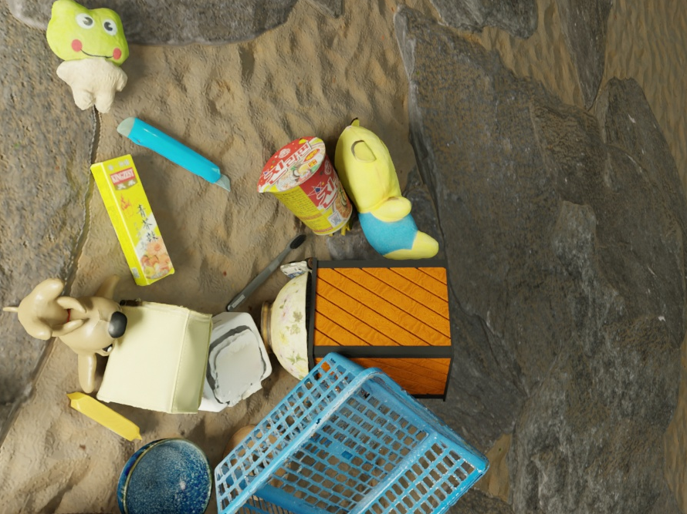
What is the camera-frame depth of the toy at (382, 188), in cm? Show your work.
Edge pixels: (353, 119), (427, 258)
Real span across the line of sight ≈ 22.9 cm
Span in the image = √((427 - 353)² + (258 - 119)²) = 157 px
Focal length ≈ 710 px
Distance = focal length · real span / span in the image = 710 · 22.9 / 157 = 103.6 cm
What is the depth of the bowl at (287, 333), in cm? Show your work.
Edge pixels: (297, 275), (299, 380)
Real span across the line of sight ≈ 13.8 cm
Span in the image = √((299 - 297)² + (380 - 275)²) = 105 px
Distance = focal length · real span / span in the image = 710 · 13.8 / 105 = 93.3 cm
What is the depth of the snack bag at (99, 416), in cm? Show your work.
Edge pixels: (67, 393), (141, 438)
Real span across the line of sight ≈ 9.6 cm
Span in the image = √((141 - 67)² + (438 - 393)²) = 87 px
Distance = focal length · real span / span in the image = 710 · 9.6 / 87 = 78.3 cm
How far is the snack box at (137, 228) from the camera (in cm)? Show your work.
Edge pixels: (109, 159), (156, 280)
Real span across the line of sight ≈ 15.0 cm
Span in the image = √((156 - 109)² + (280 - 159)²) = 130 px
Distance = focal length · real span / span in the image = 710 · 15.0 / 130 = 81.9 cm
